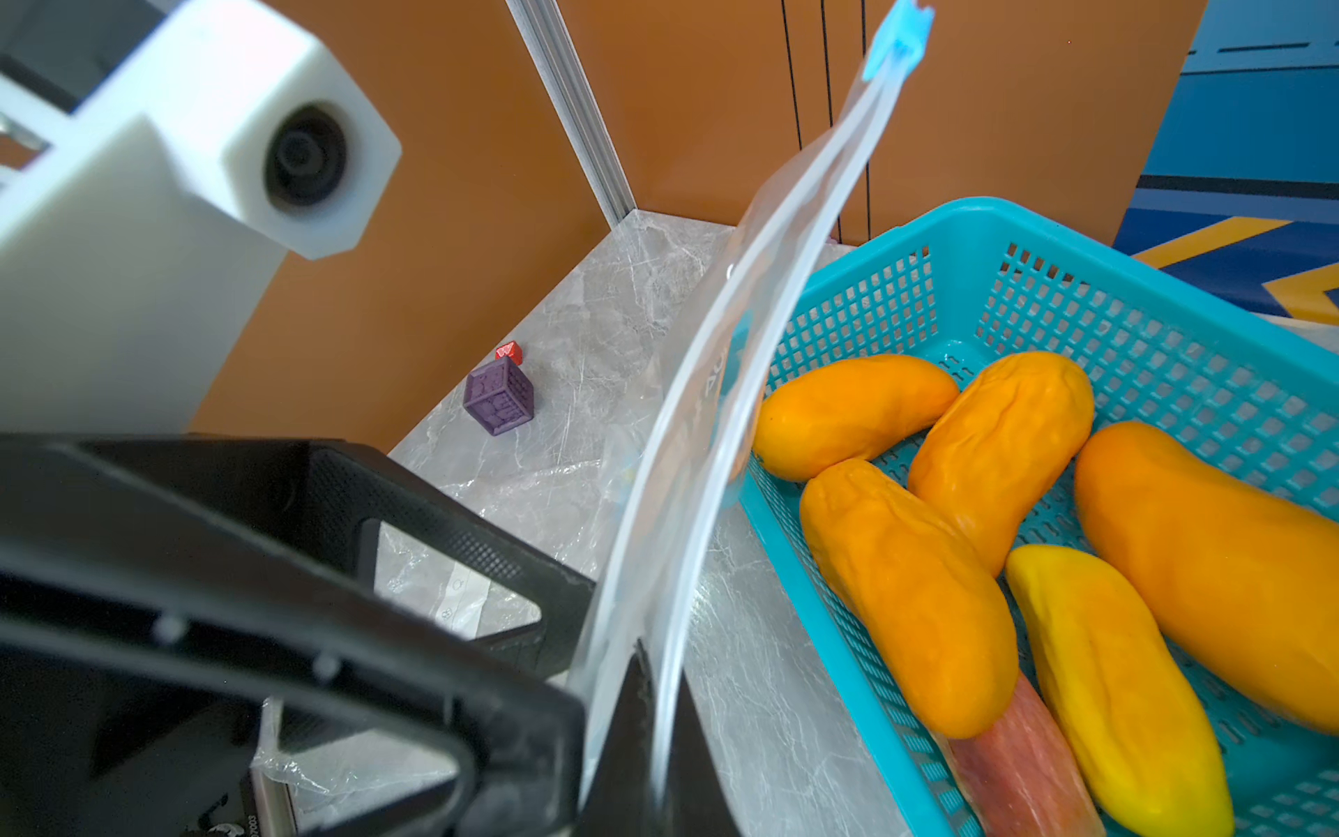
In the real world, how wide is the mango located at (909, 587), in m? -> 0.063m
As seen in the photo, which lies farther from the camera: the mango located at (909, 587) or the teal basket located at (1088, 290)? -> The teal basket
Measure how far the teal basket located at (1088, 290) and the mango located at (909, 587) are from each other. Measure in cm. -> 22.1cm
